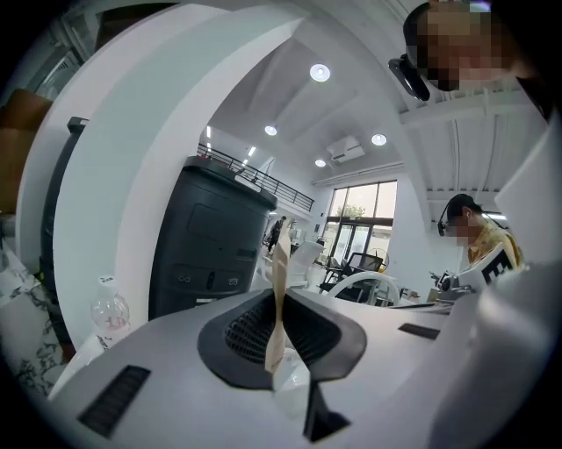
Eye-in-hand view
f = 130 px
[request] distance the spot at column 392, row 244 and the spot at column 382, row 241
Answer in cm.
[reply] about 53.2 centimetres
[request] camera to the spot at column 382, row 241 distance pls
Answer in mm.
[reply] about 3976 millimetres
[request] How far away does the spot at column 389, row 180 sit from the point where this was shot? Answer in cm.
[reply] about 405.5 centimetres
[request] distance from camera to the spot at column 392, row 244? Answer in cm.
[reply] about 344.8 centimetres
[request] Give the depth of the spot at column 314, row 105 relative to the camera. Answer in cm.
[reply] about 328.7 centimetres
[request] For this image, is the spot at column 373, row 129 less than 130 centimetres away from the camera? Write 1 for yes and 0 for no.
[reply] 0
